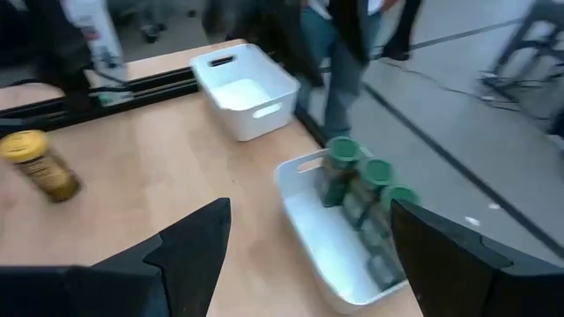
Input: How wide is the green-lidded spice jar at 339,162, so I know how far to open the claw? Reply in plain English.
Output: Around 0.043 m across.
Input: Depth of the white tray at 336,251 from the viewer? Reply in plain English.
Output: The camera is 0.389 m from the white tray at 336,251.
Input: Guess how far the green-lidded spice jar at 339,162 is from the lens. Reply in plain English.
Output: About 0.360 m from the camera.
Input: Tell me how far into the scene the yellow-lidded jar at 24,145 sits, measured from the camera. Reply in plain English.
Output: Looks like 0.360 m.
